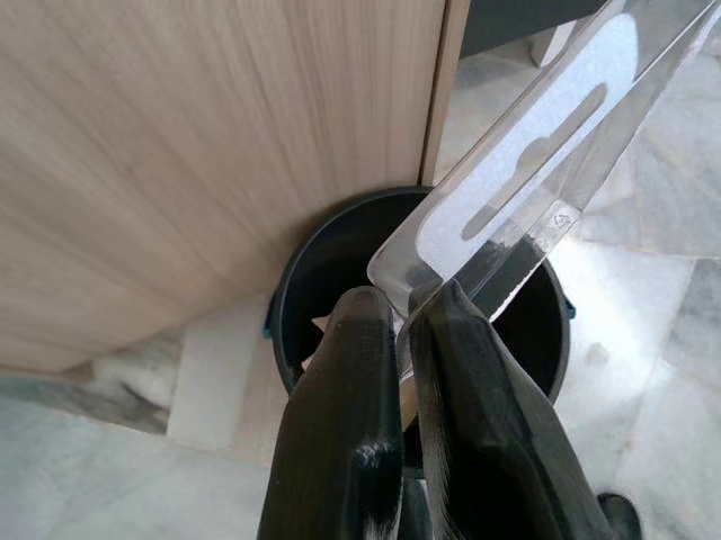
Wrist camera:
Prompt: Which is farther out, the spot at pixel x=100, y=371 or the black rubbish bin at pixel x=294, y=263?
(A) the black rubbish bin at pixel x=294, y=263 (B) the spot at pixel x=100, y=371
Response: B

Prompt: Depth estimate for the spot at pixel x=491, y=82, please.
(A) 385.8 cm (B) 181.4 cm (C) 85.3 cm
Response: C

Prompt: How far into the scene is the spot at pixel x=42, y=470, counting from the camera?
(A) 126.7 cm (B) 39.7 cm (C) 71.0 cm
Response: C

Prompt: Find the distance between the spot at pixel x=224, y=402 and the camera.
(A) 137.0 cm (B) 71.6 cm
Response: B

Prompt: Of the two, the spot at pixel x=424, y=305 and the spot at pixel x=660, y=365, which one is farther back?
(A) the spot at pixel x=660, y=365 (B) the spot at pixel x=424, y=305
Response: A

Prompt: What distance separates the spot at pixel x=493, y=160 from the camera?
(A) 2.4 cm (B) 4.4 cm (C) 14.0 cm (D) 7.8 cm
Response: D

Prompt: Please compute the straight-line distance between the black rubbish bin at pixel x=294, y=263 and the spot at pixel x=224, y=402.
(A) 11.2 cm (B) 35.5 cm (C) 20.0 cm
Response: B

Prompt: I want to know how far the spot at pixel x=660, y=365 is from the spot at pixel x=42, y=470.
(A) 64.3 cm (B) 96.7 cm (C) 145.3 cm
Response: B

